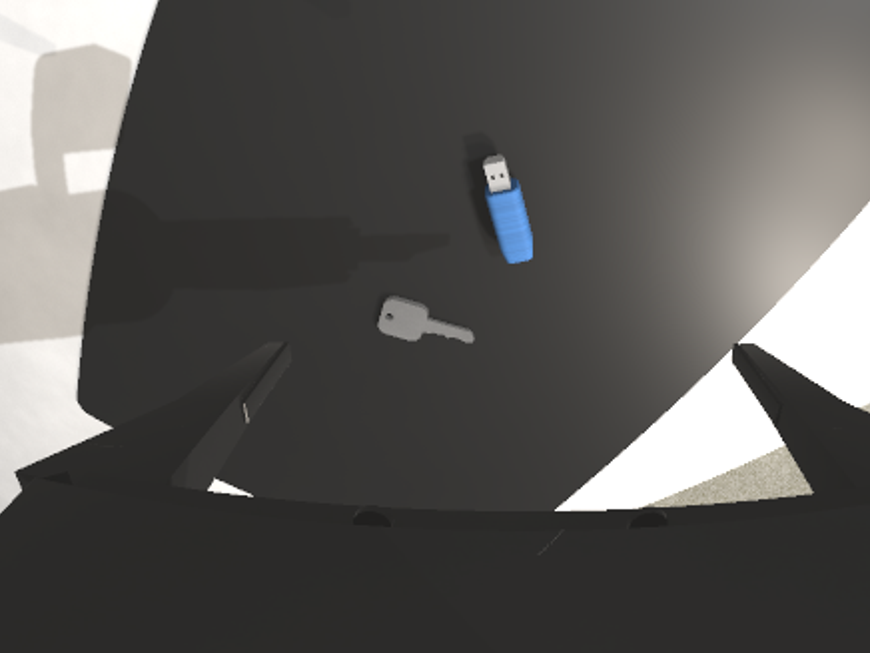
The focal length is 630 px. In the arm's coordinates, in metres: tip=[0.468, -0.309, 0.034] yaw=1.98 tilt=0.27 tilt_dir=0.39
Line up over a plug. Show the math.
Plug: pixel (507, 212)
Going straight down, the gripper lands at: (513, 149)
Offset right in the image ≈ -0.002 m
Offset up in the image ≈ -0.021 m
Image right, in the arm's axes = (cos(yaw), sin(yaw)) = (cos(1.98), sin(1.98)) = (-0.398, 0.917)
Image up, in the arm's axes = (-sin(yaw), cos(yaw)) = (-0.917, -0.398)
Move = offset right × image right + offset up × image up = -0.002 × (-0.398, 0.917) + (-0.021) × (-0.917, -0.398) = (0.020, 0.007) m
New position = tip + move = (0.468, -0.309) + (0.020, 0.007) = (0.488, -0.302) m
Length of the move = √(0.020² + 0.007²) = 0.021 m
Lined up before moving (within 0.02 m)? 0.021 ≥ 0.02, so no
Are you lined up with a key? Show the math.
Key: pixel (416, 322)
Going straight down, the gripper lands at: (513, 149)
Offset right in the image ≈ -0.044 m
Offset up in the image ≈ -0.083 m
Image right, in the arm's axes = (cos(yaw), sin(yaw)) = (cos(1.98), sin(1.98)) = (-0.398, 0.917)
Image up, in the arm's axes = (-sin(yaw), cos(yaw)) = (-0.917, -0.398)
Move = offset right × image right + offset up × image up = -0.044 × (-0.398, 0.917) + (-0.083) × (-0.917, -0.398) = (0.094, -0.007) m
New position = tip + move = (0.468, -0.309) + (0.094, -0.007) = (0.562, -0.316) m
Length of the move = √(0.094² + (-0.007)²) = 0.094 m
Lined up (within 0.02 m)? 0.094 ≥ 0.02, so no
